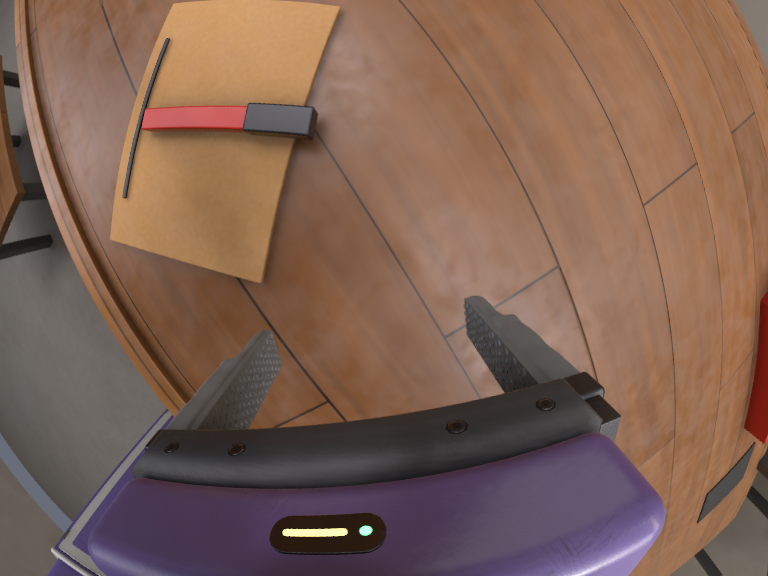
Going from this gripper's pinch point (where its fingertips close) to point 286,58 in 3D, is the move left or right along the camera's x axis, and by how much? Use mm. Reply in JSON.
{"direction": "left", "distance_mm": 81}

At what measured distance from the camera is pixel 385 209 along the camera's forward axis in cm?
28.5

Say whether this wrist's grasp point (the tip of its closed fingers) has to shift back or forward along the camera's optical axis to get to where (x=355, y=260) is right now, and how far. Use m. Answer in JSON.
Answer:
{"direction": "forward", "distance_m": 0.112}

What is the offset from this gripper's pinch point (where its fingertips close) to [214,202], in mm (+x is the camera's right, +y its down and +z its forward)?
(-150, -106, 87)

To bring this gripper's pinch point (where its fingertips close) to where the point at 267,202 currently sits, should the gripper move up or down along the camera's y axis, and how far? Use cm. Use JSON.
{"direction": "up", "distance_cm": 10.2}

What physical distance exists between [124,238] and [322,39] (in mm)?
286

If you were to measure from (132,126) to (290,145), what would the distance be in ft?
0.625

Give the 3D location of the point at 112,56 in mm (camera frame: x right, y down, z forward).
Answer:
(-326, -278, 224)

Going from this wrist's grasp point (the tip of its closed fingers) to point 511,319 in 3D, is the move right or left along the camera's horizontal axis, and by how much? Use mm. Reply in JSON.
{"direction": "right", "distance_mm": 65}

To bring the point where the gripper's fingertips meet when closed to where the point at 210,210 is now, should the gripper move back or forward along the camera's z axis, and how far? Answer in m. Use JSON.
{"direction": "forward", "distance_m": 0.088}

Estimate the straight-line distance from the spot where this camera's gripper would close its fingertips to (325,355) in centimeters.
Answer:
15.0

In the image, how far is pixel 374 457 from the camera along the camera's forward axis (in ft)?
0.193

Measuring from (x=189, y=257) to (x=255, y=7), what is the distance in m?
0.262

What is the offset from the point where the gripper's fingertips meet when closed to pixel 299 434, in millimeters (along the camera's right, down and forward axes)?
(-11, 8, -115)

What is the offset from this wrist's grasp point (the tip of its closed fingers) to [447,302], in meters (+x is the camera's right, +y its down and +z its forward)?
(0.069, -0.012, 0.124)

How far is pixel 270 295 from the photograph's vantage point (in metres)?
0.302

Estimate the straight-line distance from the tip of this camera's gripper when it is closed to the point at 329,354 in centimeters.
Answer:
14.8

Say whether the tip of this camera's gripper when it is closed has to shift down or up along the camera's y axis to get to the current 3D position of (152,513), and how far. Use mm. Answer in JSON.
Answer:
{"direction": "down", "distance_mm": 19}

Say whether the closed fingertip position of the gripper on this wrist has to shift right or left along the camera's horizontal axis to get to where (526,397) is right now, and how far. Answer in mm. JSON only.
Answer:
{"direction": "right", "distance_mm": 41}

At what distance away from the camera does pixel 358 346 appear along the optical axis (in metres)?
0.317
